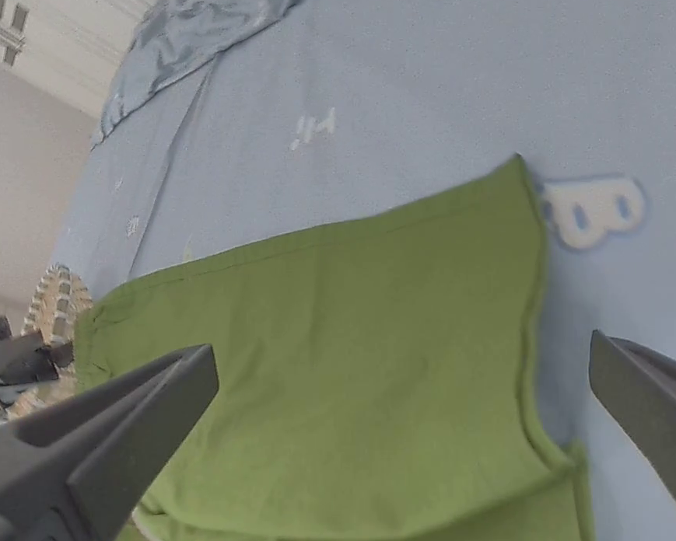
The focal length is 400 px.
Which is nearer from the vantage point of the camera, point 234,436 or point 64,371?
point 234,436

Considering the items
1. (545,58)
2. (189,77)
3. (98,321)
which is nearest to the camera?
(545,58)

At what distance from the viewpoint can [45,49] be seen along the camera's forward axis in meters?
1.510

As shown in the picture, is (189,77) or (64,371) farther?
(189,77)

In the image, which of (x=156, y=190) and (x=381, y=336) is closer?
(x=381, y=336)

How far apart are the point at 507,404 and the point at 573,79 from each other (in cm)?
16.0

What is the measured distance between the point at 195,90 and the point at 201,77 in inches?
0.99

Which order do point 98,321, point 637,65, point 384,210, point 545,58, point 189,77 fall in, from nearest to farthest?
point 637,65
point 545,58
point 384,210
point 98,321
point 189,77

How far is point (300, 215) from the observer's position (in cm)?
30.1

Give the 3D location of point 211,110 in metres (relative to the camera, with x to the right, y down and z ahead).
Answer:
(-0.175, -0.204, 0.502)

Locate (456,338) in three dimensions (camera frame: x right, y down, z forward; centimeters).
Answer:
(5.4, 3.3, 18.7)

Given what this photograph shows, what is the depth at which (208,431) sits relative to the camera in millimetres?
281

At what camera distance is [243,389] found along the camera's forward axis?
10.92 inches

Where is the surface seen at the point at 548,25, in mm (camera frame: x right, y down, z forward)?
(122, -136, 182)

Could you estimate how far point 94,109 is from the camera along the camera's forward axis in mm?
2045

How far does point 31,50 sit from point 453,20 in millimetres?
2209

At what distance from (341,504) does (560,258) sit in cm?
15.5

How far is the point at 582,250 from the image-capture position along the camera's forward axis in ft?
0.512

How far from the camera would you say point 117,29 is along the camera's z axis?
1.331 meters

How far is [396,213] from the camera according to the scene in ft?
0.762

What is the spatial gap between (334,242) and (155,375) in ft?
0.600

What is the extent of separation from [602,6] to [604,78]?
0.051m

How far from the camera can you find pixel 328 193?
0.284 metres
